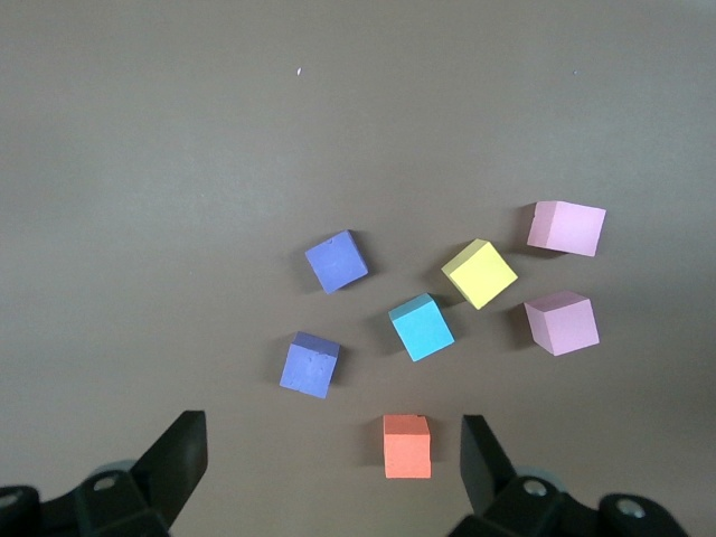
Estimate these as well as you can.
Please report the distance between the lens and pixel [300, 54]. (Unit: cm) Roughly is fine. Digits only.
56
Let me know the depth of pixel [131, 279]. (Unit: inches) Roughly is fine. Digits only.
24
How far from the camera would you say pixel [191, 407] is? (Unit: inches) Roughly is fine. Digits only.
25
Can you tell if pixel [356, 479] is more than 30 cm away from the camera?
yes
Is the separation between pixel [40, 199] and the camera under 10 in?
no
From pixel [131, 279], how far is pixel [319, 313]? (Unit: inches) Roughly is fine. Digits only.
10
